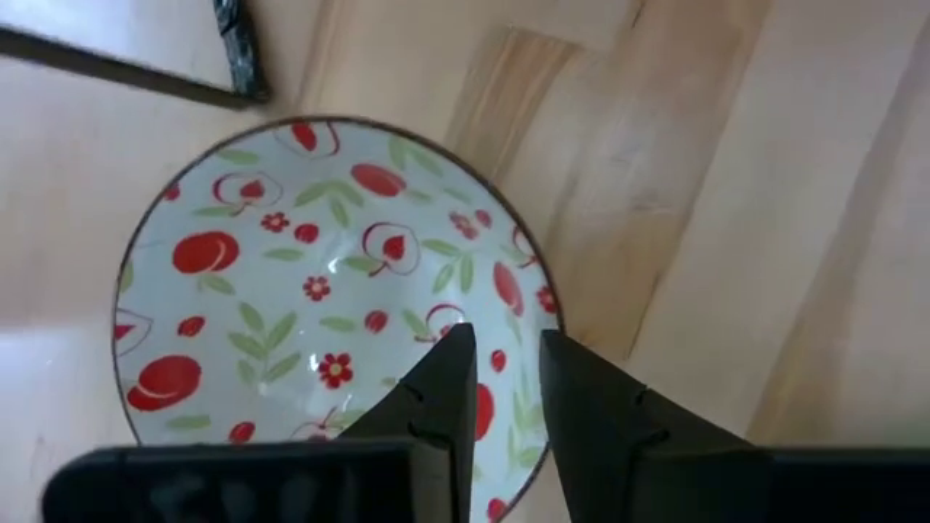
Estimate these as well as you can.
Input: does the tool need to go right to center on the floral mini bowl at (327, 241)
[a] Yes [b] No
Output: b
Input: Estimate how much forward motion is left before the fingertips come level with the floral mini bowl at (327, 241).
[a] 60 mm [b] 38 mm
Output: a
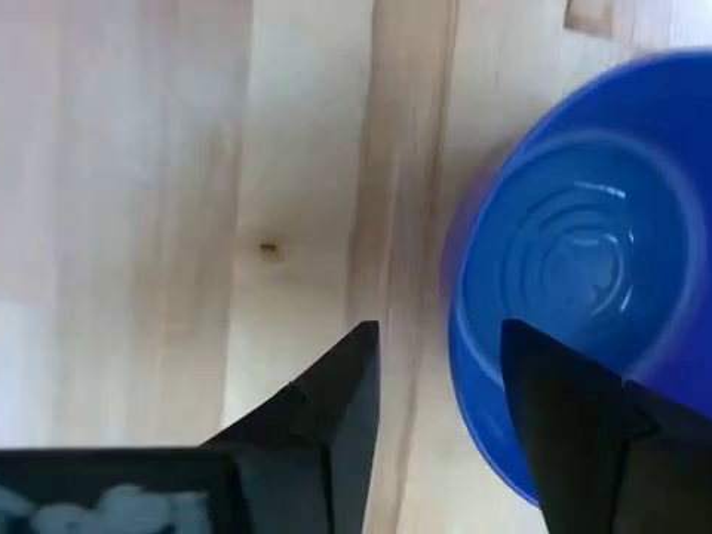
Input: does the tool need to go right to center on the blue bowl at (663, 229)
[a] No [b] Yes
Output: b
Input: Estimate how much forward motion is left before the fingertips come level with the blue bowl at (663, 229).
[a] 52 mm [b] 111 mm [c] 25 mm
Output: a
